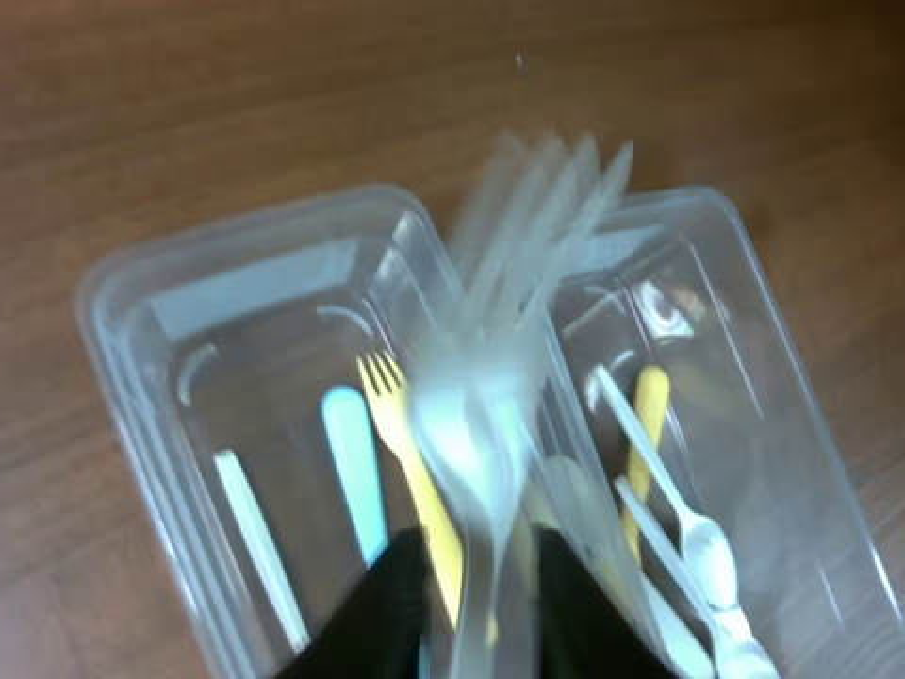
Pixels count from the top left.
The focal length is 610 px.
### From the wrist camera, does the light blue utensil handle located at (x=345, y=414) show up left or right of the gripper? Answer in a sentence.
In the photo, the light blue utensil handle located at (x=345, y=414) is found to the left of the gripper.

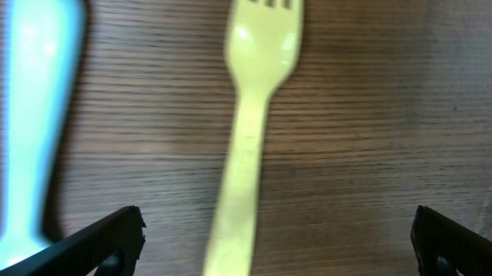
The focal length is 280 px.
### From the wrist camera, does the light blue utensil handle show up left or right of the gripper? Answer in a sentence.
In the photo, the light blue utensil handle is found to the left of the gripper.

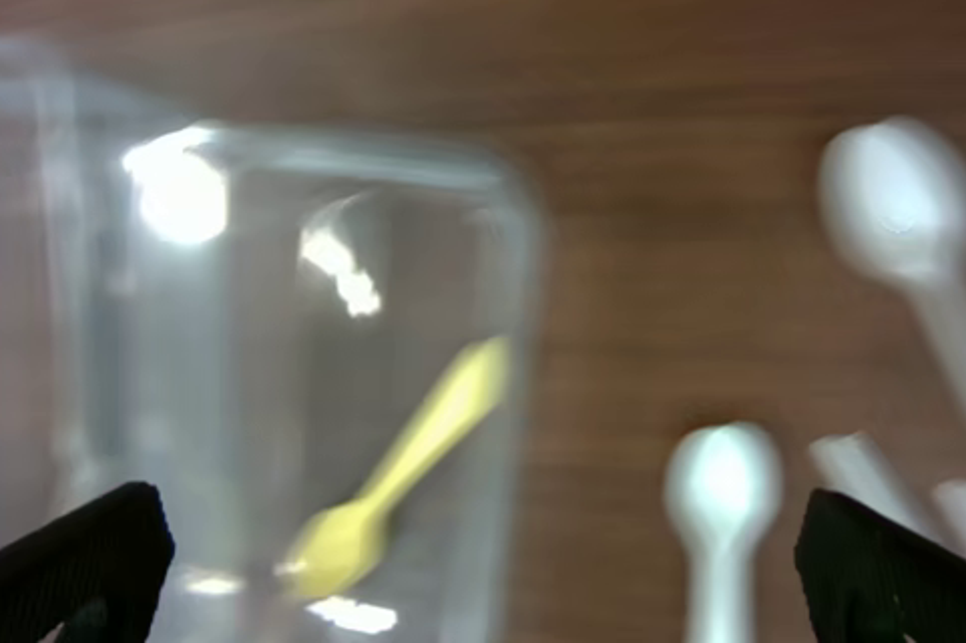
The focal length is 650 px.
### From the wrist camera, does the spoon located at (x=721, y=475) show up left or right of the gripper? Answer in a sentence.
In the photo, the spoon located at (x=721, y=475) is found to the right of the gripper.

